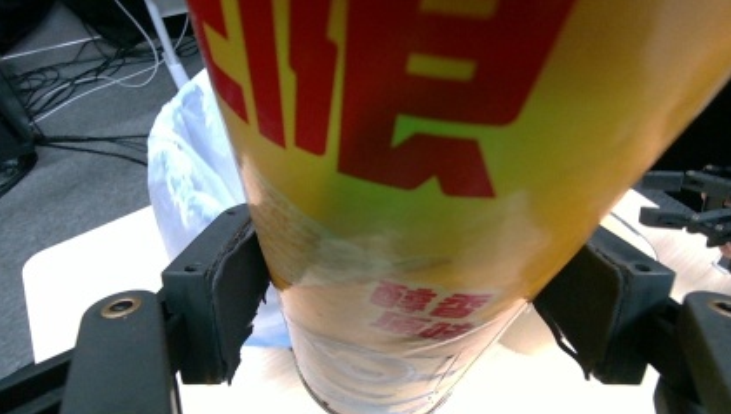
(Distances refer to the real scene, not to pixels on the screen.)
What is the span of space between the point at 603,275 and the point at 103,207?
1609 millimetres

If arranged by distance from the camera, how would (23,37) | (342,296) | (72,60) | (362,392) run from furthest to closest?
(72,60) → (23,37) → (362,392) → (342,296)

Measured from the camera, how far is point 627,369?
0.074 meters

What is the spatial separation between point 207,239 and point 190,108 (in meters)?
0.229

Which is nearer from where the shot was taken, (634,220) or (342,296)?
(342,296)

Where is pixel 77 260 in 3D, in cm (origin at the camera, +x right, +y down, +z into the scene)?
(-38.0, 7.0, 49.4)

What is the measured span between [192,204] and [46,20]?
7.636 feet

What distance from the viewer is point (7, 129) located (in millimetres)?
1335

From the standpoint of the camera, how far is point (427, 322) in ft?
0.221

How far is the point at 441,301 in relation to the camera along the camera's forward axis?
0.205 ft

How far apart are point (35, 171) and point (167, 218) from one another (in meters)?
1.707

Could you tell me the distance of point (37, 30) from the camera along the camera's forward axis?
1.817 metres

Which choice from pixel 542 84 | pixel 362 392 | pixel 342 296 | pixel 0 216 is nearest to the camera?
pixel 542 84

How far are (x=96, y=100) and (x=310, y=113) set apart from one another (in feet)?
7.158

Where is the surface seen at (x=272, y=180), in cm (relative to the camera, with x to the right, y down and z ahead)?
(-1.3, -0.4, 5.2)

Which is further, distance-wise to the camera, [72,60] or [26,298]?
[72,60]

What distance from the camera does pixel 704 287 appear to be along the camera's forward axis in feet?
1.592

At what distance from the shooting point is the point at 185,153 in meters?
0.244

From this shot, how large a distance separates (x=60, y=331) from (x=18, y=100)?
1672 mm

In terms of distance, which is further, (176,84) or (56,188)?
(176,84)

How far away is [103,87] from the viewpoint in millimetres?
1825

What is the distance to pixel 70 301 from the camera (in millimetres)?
456

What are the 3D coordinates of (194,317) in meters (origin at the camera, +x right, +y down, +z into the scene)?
(-0.032, 0.020, 0.069)
